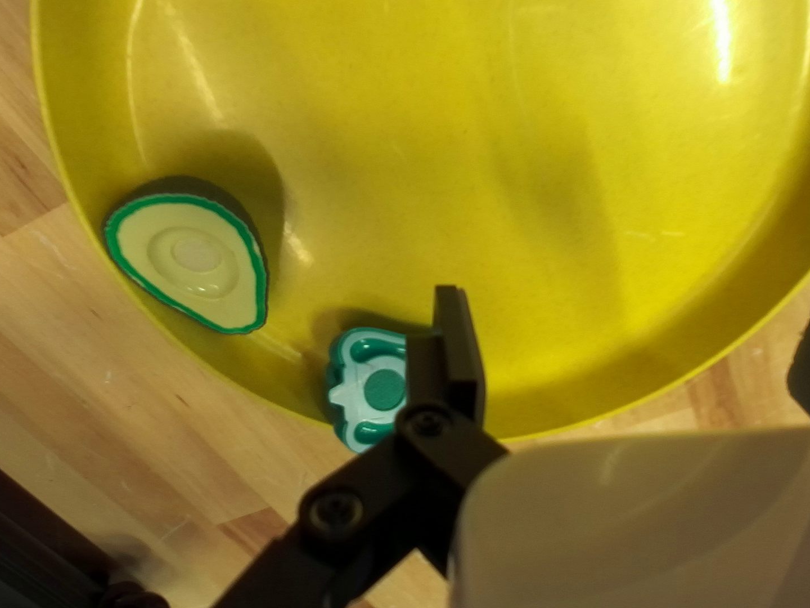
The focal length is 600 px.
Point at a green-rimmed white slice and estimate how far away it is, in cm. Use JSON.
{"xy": [180, 235], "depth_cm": 19.3}
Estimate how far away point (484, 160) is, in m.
0.202
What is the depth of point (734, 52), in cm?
18.3
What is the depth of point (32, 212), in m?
0.216
